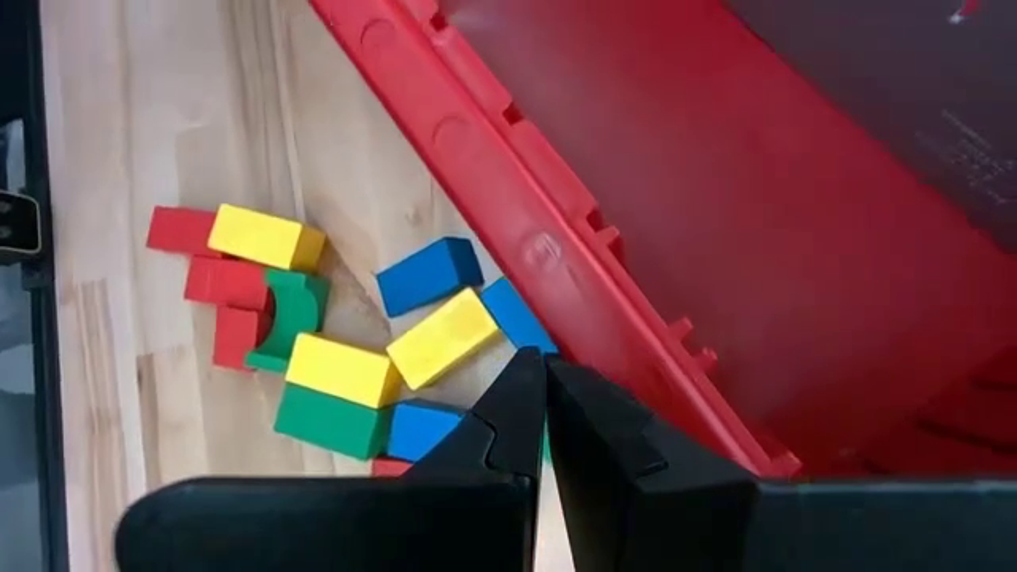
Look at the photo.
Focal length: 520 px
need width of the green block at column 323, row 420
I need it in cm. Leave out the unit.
3.0
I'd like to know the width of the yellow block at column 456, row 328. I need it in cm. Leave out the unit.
3.0
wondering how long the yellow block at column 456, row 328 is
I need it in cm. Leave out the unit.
6.0
